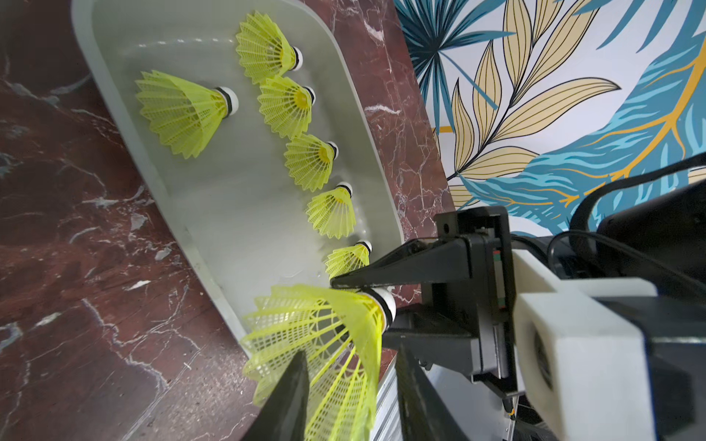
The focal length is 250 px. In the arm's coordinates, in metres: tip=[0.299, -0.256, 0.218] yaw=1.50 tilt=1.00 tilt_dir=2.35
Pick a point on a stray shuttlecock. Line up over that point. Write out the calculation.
Stray shuttlecock: at (310, 155)
Going straight down, the gripper lands at: (222, 319)
Gap right in the image: about 0.105 m
Gap up in the image: about 0.179 m
Image right, in the arm's axes = (cos(yaw), sin(yaw)) = (cos(1.50), sin(1.50)) = (0.071, 0.997)
Image up, in the arm's axes = (-sin(yaw), cos(yaw)) = (-0.997, 0.071)
Move = gap right * image right + gap up * image up = 0.105 * (0.071, 0.997) + 0.179 * (-0.997, 0.071) = (-0.171, 0.117) m
New position = tip + move = (0.299, -0.256) + (-0.171, 0.117) = (0.128, -0.139) m
Length of the move = sqrt((-0.171)^2 + 0.117^2) = 0.207 m
Lined up before the move (within 0.02 m)? 0.207 >= 0.02, so no
